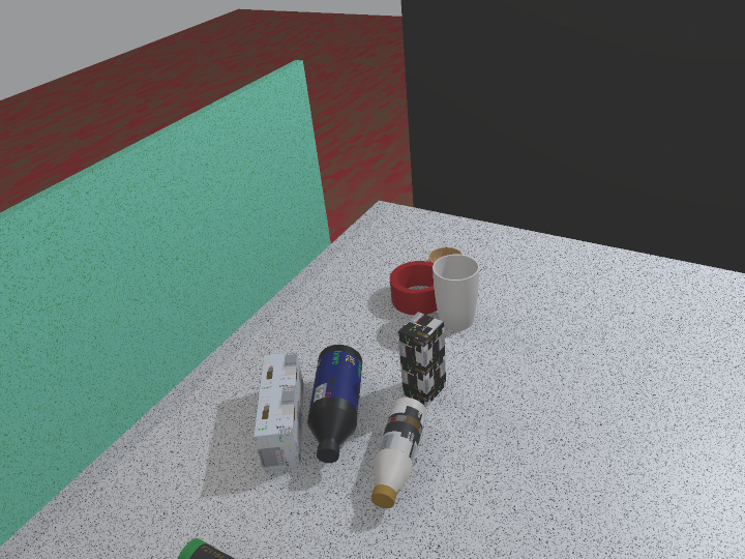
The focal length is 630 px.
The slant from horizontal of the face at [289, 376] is 1 degree.
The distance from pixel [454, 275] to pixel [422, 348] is 24 centimetres.
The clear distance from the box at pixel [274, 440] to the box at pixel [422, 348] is 15 centimetres.
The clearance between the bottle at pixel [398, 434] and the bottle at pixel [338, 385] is 4 centimetres.
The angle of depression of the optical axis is 35 degrees.
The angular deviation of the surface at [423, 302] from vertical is 0 degrees.
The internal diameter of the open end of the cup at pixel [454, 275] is 7 centimetres.
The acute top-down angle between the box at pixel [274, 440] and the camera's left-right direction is 87 degrees.
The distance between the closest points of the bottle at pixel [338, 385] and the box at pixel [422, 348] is 6 centimetres.
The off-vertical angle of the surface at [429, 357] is 0 degrees.
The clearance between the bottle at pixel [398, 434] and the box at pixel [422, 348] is 3 centimetres.
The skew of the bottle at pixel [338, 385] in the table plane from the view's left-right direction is 87 degrees.
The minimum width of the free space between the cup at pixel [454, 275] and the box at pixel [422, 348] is 11 centimetres.
